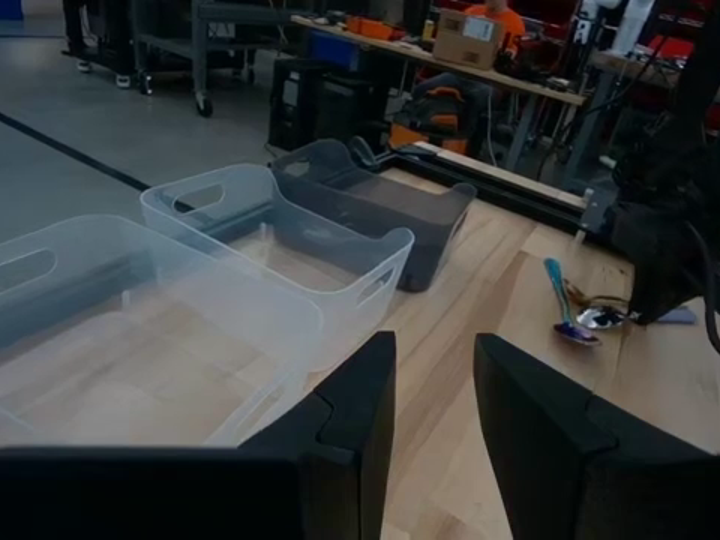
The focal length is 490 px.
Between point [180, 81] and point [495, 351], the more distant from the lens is point [180, 81].
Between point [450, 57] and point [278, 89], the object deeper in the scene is point [278, 89].
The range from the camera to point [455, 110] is 2.68 m.
